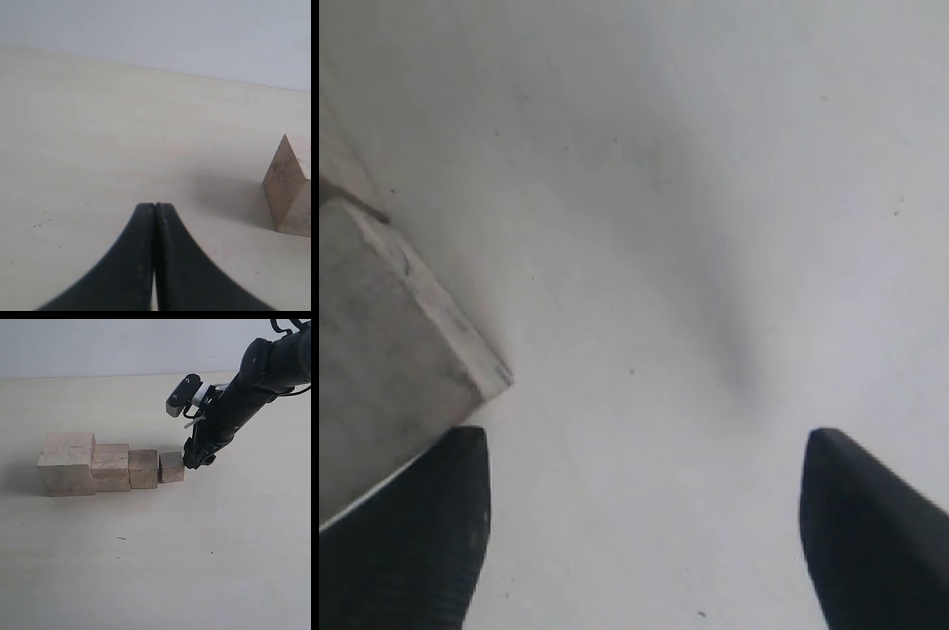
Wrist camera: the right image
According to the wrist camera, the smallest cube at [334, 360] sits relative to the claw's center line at 1.2 in up.
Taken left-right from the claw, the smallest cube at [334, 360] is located 1.7 in to the left.
